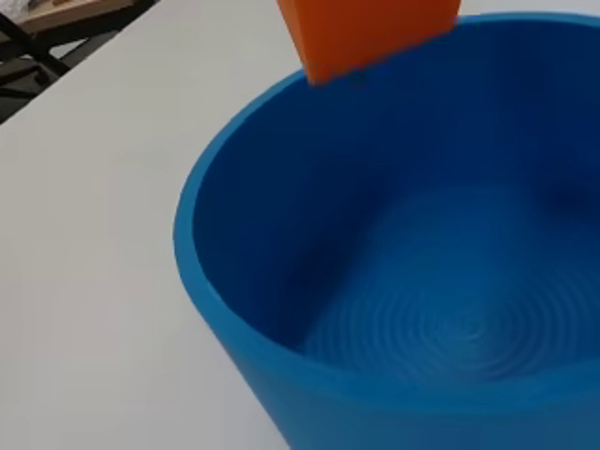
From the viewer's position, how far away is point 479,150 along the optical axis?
9.99 inches

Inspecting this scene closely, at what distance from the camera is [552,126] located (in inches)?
9.02

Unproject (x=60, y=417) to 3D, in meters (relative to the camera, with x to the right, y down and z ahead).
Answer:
(-0.115, 0.092, 0.274)

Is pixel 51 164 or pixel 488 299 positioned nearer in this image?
pixel 488 299

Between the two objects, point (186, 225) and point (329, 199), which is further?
point (329, 199)

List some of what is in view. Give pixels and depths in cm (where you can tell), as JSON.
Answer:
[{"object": "orange block", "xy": [366, 32]}, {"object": "cup", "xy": [282, 282], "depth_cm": 24.1}]

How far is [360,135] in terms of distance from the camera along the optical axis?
0.813 ft

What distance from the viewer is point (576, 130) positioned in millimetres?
222

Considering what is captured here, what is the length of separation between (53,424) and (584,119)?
26.7cm

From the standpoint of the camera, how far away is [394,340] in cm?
23.8

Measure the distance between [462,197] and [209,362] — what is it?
14.2 centimetres

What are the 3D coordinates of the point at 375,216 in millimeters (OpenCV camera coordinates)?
(34, -4, 267)

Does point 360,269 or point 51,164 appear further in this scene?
point 51,164

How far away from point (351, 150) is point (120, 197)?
0.20 metres

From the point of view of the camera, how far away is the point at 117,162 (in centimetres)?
42.6

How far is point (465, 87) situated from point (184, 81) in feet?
1.02

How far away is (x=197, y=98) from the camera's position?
0.46 meters

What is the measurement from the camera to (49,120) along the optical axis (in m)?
0.51
